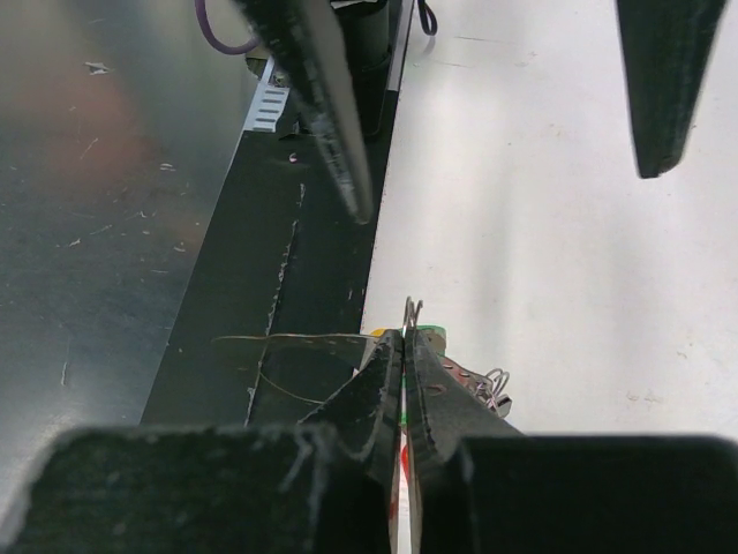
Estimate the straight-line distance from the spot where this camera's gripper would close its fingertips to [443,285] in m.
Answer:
0.217

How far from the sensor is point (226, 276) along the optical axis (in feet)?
1.208

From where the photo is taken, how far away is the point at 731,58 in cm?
47.4

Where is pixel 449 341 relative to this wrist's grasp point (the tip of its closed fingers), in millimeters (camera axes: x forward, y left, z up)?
(193, -45, -25)

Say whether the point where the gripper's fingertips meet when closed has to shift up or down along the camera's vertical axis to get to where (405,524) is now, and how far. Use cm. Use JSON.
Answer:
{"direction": "down", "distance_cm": 1.7}

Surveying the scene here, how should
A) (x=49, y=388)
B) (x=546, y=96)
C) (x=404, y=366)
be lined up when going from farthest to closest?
(x=546, y=96) → (x=49, y=388) → (x=404, y=366)

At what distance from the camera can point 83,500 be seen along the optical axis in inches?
1.25

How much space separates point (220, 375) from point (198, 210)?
0.137 m

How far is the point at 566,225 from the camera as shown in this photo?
38.3 centimetres

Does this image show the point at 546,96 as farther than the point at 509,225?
Yes

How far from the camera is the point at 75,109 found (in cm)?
45.1

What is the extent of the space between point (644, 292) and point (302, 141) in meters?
0.298

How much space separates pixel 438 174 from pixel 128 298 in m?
0.252

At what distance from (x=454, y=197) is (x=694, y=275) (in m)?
0.194

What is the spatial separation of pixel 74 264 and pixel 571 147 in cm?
40.6

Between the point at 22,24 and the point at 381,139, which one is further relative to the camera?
the point at 22,24

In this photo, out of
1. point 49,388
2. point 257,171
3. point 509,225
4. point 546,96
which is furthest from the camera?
point 546,96

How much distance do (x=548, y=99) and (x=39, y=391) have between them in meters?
0.459

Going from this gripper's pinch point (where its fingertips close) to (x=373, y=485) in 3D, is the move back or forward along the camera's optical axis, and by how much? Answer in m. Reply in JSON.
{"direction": "back", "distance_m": 0.103}

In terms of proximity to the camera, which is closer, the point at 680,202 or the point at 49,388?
the point at 49,388

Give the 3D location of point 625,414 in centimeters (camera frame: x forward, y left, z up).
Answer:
(31.3, -16.9, -9.1)

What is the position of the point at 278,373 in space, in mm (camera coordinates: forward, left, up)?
(333, 59, -63)

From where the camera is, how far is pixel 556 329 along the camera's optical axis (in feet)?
1.125

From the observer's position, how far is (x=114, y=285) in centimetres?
36.9

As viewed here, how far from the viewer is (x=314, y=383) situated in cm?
32.9

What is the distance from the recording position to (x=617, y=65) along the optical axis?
46.9cm

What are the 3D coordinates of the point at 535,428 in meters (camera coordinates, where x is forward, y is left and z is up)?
(0.312, -0.107, -0.098)
